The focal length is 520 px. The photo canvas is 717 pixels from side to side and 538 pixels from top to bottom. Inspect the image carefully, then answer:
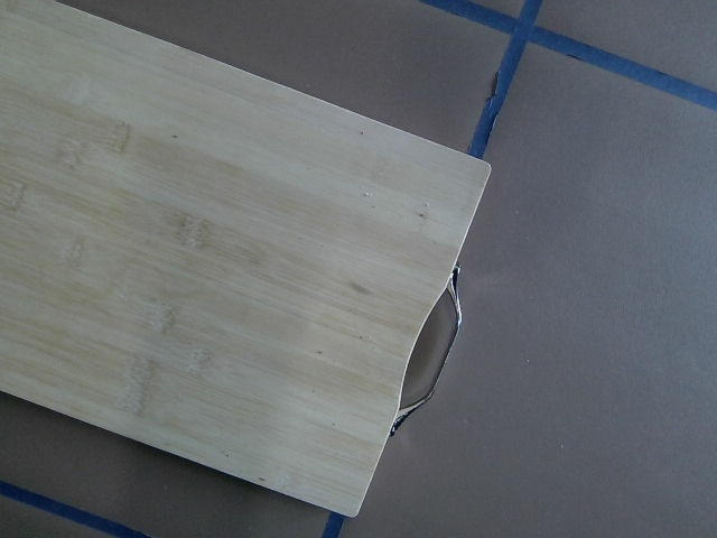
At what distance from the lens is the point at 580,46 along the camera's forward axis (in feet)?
1.054

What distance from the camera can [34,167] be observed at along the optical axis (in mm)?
321

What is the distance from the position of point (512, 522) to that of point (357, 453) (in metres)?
0.116

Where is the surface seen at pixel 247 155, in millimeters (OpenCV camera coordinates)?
(-69, -69, 319)

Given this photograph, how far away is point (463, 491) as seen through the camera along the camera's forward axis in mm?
343

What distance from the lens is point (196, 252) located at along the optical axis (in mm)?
319

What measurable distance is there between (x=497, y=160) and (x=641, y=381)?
0.171 metres

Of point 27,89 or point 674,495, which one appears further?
point 674,495

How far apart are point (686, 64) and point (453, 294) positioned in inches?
8.01

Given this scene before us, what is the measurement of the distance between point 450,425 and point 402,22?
10.17 inches

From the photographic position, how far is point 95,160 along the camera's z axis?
1.048 feet

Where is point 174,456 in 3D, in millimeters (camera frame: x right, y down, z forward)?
(-123, 125, 342)

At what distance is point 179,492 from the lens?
0.344 meters

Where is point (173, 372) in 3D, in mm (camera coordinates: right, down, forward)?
(-117, 66, 323)

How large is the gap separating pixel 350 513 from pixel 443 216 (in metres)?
0.199

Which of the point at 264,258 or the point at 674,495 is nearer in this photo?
the point at 264,258

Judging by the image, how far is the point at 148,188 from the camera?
1.047ft

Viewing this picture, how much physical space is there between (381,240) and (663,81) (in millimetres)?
202

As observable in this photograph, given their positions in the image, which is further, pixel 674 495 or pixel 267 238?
pixel 674 495

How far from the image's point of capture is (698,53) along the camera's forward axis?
1.052 ft

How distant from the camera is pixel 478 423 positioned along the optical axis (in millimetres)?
339
